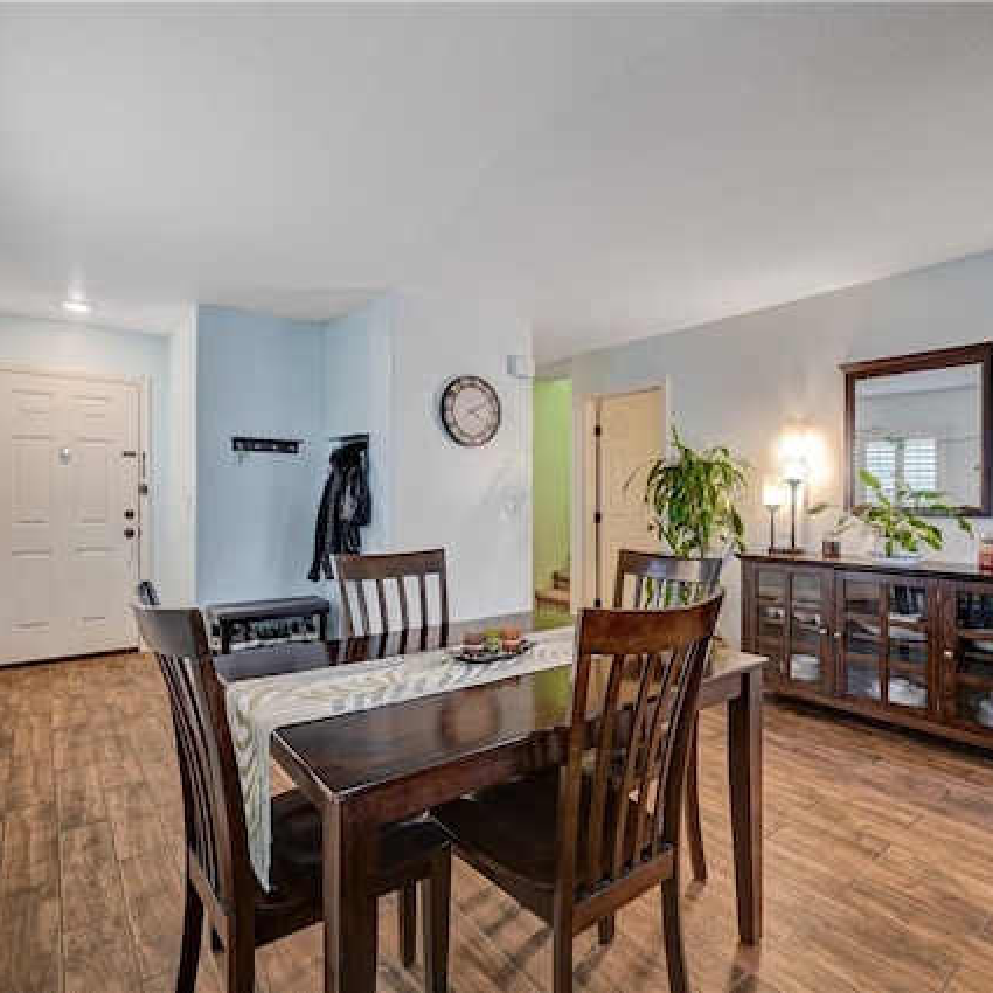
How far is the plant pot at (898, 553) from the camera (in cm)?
323.3
